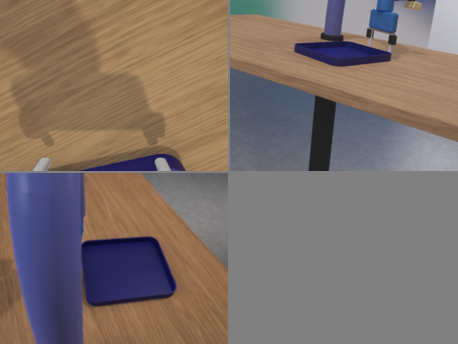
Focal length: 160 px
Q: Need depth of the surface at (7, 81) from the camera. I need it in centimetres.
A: ~15.5 cm
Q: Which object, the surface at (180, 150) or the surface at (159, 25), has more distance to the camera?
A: the surface at (180, 150)
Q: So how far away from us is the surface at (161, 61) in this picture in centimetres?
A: ~15.3 cm
